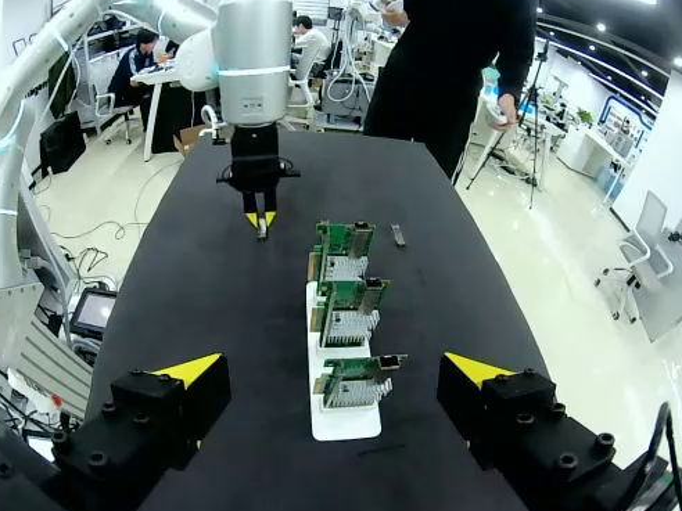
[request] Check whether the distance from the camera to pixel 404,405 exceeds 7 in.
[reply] yes
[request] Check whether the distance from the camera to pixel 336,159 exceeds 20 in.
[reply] yes
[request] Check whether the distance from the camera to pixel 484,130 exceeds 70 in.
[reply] yes
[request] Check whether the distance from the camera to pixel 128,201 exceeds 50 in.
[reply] yes
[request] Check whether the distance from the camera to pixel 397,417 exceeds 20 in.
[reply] no
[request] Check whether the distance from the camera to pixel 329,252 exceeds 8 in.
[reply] yes
